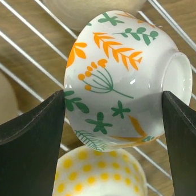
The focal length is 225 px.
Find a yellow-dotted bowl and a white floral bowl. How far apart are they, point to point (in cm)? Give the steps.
Yellow-dotted bowl: pixel (96, 177), depth ≈ 20.3 cm
White floral bowl: pixel (122, 72), depth ≈ 14.6 cm
Gap in the image plane ≈ 10.0 cm
Depth gap = 20.3 - 14.6 = 5.7 cm
Distance = √(gap in the image plane² + depth gap²) = √(10.0² + 5.7²) = 11.5 cm
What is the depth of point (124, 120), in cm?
14.6
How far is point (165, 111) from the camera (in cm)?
12.9
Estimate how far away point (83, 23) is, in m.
0.21
